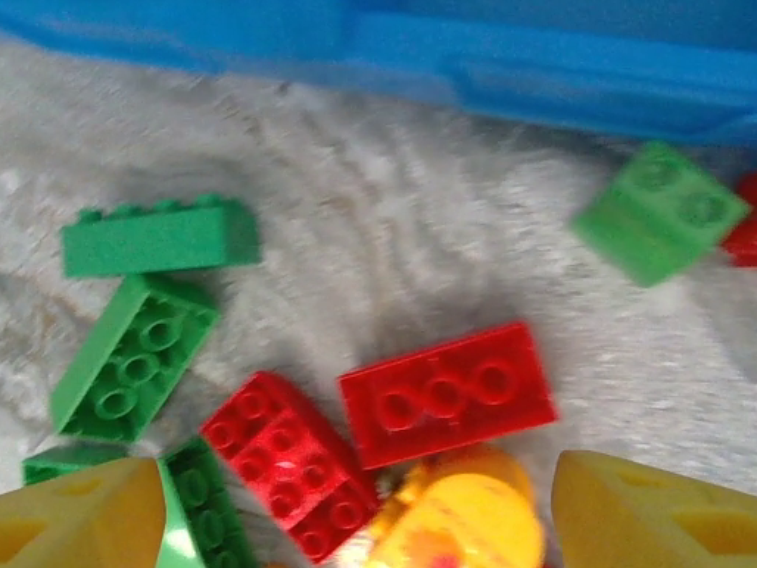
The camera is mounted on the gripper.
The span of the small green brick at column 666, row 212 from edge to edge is 3.7 centimeters.
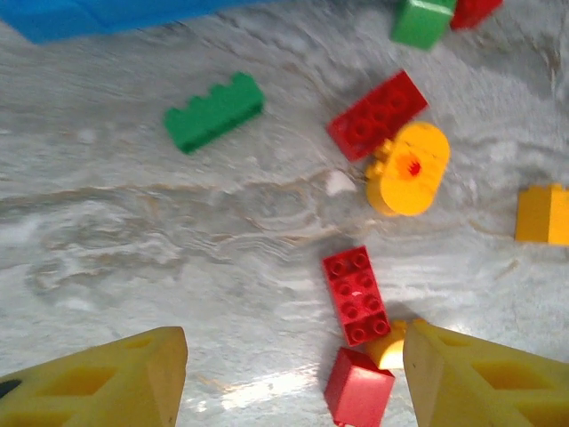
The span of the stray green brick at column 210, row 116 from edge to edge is 2.6 centimeters.
